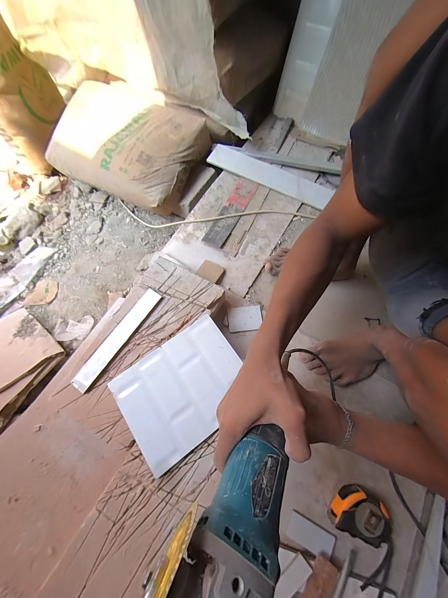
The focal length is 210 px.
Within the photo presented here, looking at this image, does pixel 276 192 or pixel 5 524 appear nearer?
pixel 5 524

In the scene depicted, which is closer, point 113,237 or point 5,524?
point 5,524

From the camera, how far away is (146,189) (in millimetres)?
658

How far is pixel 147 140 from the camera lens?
0.667m

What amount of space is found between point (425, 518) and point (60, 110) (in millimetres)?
1783

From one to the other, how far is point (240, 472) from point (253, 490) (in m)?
0.017

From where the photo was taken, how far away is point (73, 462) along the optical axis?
1.452 feet

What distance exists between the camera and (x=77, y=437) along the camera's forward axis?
45.7 centimetres

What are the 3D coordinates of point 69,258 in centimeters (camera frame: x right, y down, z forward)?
(-61.0, -15.9, 81.1)

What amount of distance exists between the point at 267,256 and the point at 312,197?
0.903 feet

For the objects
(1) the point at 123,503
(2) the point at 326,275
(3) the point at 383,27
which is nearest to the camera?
(2) the point at 326,275

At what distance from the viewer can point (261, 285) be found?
1.922 feet

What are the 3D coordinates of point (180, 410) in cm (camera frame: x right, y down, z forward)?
(-8.5, 21.7, 40.2)

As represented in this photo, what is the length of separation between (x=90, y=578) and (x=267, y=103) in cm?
142.3

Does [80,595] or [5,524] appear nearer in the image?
[80,595]

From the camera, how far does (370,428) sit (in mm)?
274

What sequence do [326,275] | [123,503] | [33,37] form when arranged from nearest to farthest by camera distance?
[326,275]
[123,503]
[33,37]

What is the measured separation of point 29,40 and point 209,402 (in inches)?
49.36

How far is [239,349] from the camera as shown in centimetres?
51.9

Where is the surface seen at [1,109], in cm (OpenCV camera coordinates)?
(-81.9, -69.6, 75.7)

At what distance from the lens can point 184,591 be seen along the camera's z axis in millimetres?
143

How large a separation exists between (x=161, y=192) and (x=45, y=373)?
0.644m

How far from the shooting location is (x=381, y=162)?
210mm
